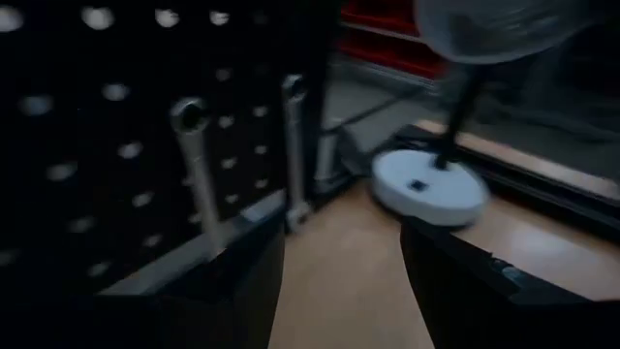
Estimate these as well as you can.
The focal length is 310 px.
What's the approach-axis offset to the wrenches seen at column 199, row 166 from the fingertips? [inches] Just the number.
3.6
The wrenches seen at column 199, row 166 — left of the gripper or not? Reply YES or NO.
YES.
